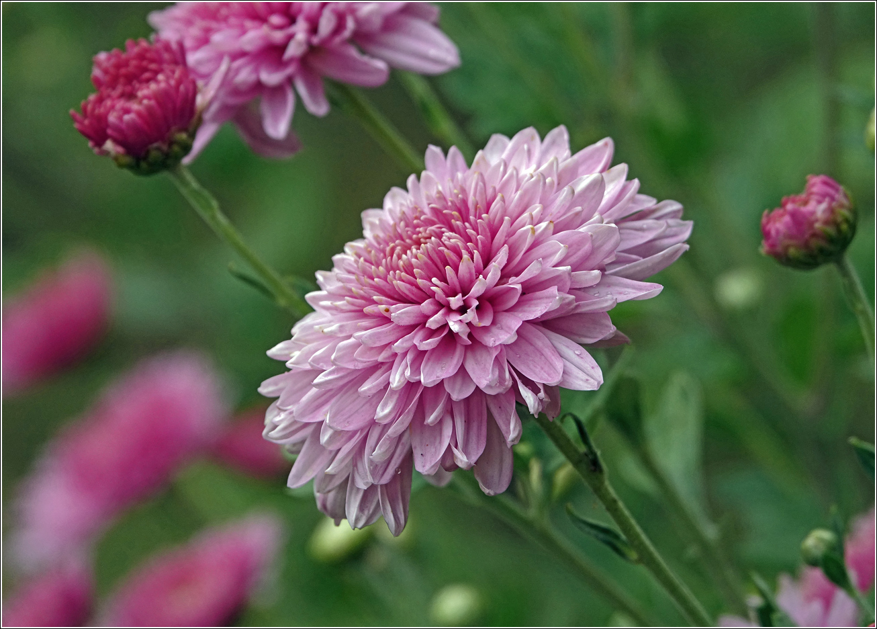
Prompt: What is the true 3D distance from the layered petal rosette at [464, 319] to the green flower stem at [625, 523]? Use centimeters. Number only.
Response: 4

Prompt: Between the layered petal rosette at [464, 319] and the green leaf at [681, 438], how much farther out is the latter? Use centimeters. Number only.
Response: 7

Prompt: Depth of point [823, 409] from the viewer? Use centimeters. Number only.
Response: 31

